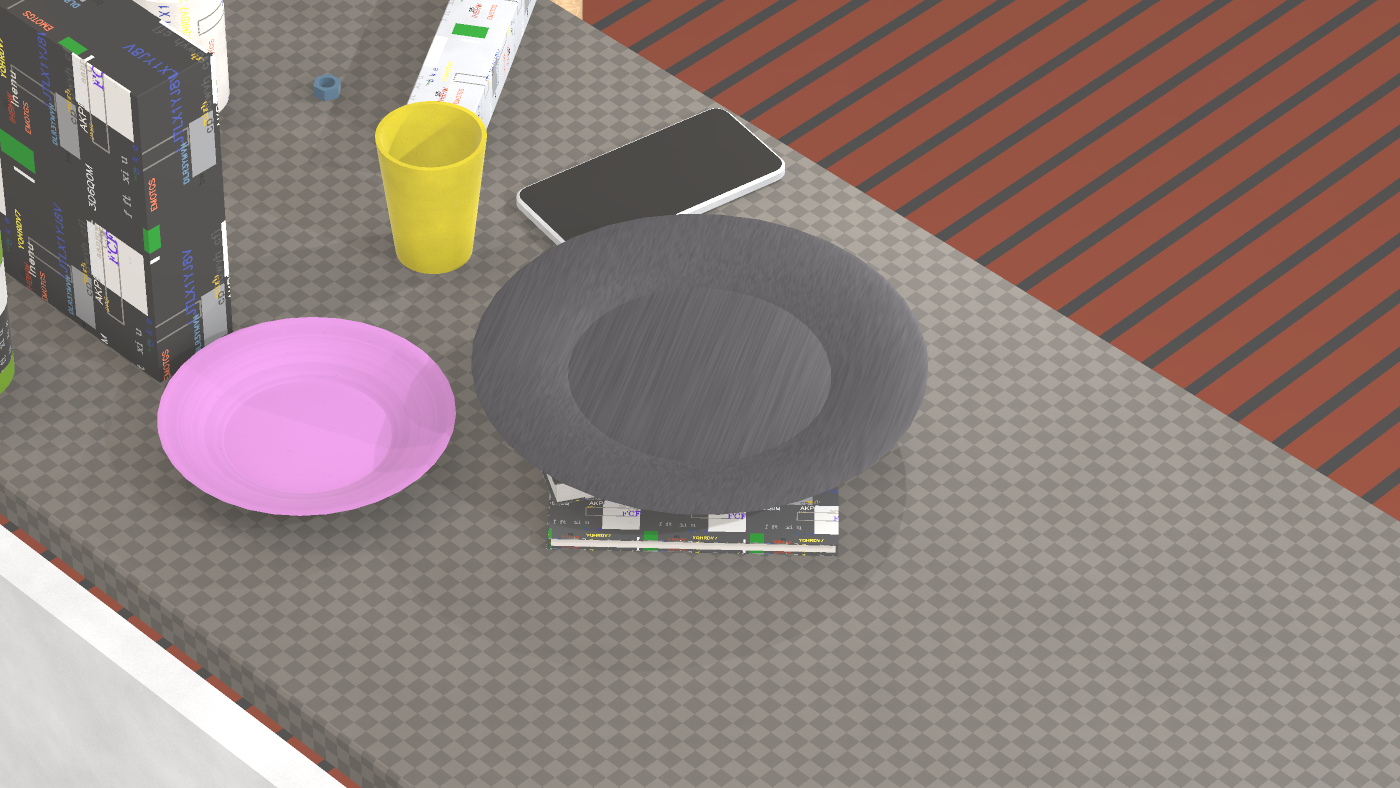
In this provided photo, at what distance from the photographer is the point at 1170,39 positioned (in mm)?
4165

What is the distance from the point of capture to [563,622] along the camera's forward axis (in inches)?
104.98

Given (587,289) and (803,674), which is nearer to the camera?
(803,674)

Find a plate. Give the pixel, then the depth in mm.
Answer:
[699, 364], 2788 mm

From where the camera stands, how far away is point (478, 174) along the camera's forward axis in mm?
2855

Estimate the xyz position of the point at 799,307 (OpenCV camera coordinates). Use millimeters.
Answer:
(59, -52, 2825)

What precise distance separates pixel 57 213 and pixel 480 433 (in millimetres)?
284

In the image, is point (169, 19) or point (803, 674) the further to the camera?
point (169, 19)

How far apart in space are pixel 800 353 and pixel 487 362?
7.32 inches

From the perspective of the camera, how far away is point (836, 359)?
2791 millimetres

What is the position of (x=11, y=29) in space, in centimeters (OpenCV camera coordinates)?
(-39.9, -21.1, 273.6)

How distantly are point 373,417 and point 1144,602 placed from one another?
1.537 feet

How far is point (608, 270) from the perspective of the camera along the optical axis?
2.84 meters

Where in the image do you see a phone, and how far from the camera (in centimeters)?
[654, 177], 295.3 centimeters

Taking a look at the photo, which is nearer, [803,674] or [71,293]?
[803,674]

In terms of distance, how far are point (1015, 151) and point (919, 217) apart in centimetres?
12.4

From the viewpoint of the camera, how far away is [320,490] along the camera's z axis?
273.9 cm

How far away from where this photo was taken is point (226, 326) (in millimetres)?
2833

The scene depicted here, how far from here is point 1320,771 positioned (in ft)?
8.49
